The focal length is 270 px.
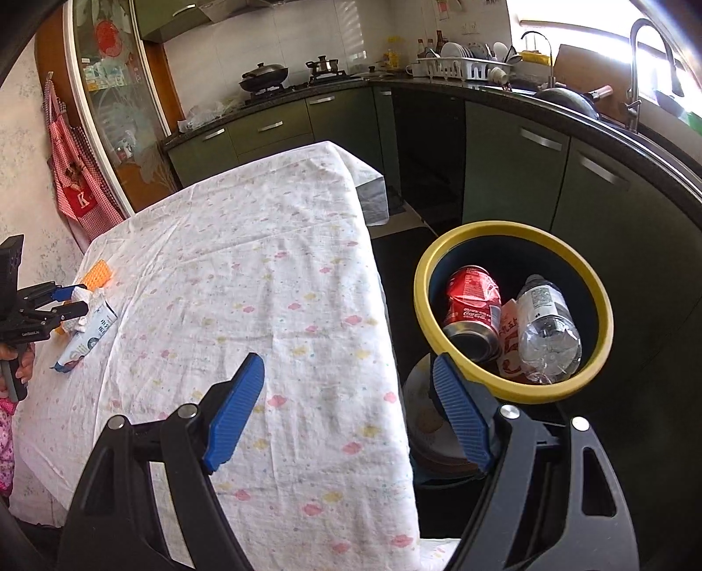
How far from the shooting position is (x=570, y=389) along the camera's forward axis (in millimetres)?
150

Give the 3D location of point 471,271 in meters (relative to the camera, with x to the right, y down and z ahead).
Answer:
(0.146, -0.020, 0.295)

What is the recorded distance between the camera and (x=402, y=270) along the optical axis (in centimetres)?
119.1

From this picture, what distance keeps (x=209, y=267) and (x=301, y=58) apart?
197.0cm

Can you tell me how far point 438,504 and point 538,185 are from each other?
87.8 centimetres

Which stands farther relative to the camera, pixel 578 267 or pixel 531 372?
pixel 578 267

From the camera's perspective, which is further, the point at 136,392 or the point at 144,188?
the point at 144,188

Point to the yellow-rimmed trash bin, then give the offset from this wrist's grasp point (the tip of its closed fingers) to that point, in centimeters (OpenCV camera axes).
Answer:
(513, 390), offset (12.5, 4.2, 3.8)

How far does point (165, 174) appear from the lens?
119.4 centimetres

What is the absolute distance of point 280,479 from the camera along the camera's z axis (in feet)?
0.38

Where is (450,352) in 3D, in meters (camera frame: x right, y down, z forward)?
(0.083, 0.052, 0.202)

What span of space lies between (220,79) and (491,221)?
2.05 m

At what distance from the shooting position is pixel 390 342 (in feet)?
0.58

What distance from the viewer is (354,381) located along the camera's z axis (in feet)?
0.50

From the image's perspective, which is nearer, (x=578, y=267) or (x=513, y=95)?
(x=578, y=267)

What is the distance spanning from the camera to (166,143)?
116.4 centimetres

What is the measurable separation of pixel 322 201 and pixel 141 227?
0.39 metres

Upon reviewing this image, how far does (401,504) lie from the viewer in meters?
0.10
